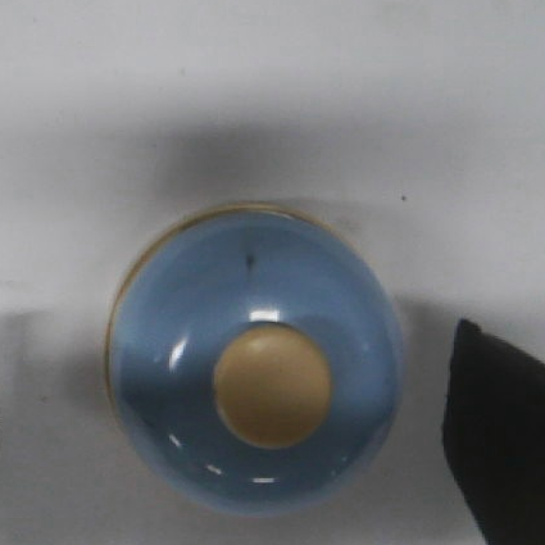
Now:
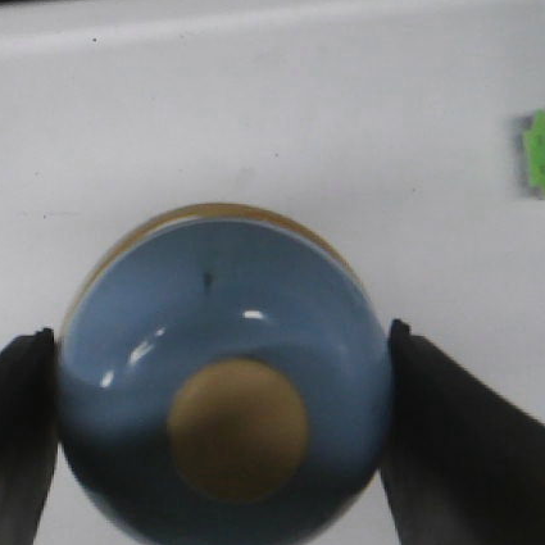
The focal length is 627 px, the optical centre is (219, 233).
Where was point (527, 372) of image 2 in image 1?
out of view
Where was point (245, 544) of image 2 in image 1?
moved
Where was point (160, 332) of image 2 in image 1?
moved
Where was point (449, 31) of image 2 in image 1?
out of view
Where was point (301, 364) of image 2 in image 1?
moved
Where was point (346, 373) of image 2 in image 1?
moved
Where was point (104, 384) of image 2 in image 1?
moved
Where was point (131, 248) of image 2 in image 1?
moved
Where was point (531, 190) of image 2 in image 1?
out of view
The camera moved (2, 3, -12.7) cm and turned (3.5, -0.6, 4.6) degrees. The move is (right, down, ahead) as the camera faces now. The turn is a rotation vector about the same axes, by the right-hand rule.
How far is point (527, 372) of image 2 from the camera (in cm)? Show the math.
Same point in image 1: out of view, so can't triangulate
Depth ≈ 27.6 cm
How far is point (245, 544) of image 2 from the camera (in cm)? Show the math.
Same point in image 1: it moved, so can't triangulate
Depth ≈ 9.4 cm
